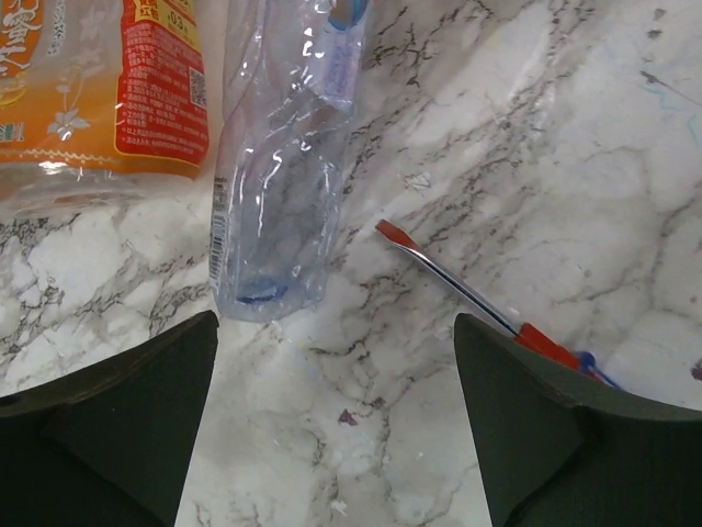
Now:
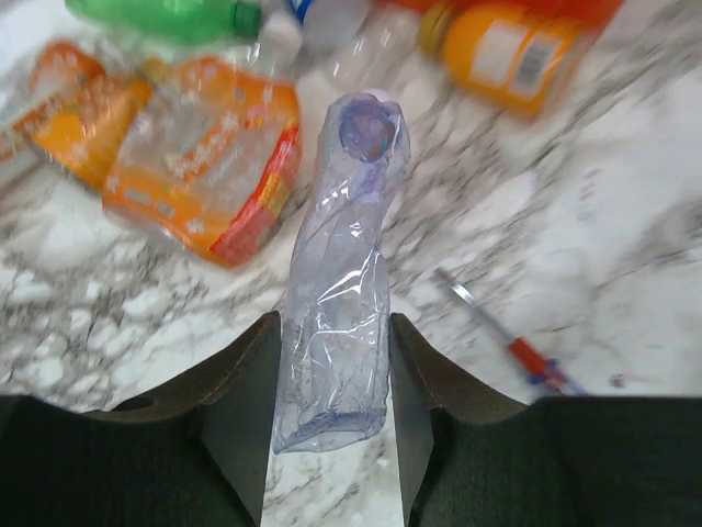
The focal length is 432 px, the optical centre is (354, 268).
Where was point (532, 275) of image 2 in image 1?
[549, 204]
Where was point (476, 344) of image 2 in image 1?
hidden
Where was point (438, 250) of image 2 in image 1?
[382, 186]
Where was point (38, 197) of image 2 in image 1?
out of view
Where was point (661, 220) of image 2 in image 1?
out of view
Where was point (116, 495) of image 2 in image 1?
on the gripper
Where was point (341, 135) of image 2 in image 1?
out of view
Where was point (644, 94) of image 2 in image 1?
out of view
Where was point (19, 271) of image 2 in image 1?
out of view
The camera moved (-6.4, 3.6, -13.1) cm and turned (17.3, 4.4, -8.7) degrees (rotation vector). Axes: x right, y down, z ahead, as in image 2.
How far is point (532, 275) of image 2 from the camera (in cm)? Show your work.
Same point in image 1: (549, 204)
Lens distortion: small
Corrected for the turn = (549, 204) rotated by (-17.3, -4.4, 8.7) degrees = (510, 362)
Disparity in y = 362 - 275 = 87 px
Pixels from centre = 362 - 268 = 94 px
Depth = (focal length * move down - pixels from centre * move ahead) / disparity = (432 * 3.6 - 94 * (-13.1)) / 87 = (1555.2 - (-1231.4)) / 87 = 2786.6 / 87 = 32.0 cm
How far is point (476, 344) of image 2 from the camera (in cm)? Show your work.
Same point in image 1: hidden, so can't triangulate
Estimated depth ~ 30.9 cm
